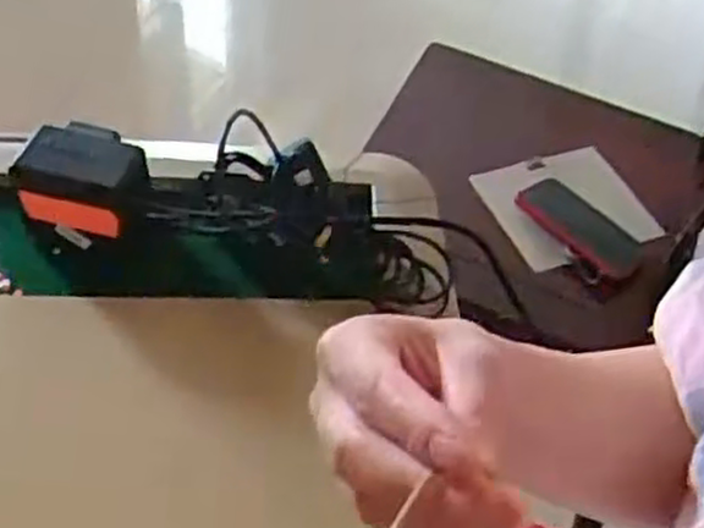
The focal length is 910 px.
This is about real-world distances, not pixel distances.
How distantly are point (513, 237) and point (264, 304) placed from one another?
56.9 centimetres

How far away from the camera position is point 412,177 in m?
0.677

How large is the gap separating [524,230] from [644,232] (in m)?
0.153

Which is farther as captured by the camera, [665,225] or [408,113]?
[408,113]

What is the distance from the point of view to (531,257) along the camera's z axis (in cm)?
106.9

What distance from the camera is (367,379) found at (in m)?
0.273

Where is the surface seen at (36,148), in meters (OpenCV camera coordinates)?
(-0.200, -0.073, 0.570)

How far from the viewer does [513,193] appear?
3.653ft

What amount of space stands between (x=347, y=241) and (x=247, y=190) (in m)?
0.073

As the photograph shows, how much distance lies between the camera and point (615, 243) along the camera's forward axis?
1.089 m

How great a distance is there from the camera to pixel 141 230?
589 mm

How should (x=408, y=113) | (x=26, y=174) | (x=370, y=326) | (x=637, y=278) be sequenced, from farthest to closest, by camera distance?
(x=408, y=113), (x=637, y=278), (x=26, y=174), (x=370, y=326)

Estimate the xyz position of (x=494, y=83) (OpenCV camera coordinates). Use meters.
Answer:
(0.197, -0.250, 1.274)

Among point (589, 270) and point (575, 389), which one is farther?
point (589, 270)

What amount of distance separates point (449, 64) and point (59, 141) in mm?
791

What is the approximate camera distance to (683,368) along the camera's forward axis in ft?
1.373

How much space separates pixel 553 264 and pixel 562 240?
3.6 cm

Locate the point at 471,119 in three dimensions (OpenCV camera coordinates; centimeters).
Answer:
(16.4, -20.0, 126.9)

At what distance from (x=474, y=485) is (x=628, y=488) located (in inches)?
9.15

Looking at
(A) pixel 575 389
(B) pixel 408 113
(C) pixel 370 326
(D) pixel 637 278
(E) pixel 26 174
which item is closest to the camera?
(C) pixel 370 326

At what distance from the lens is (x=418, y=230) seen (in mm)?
608

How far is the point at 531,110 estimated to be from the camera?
126.7 cm

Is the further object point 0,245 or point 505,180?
point 505,180
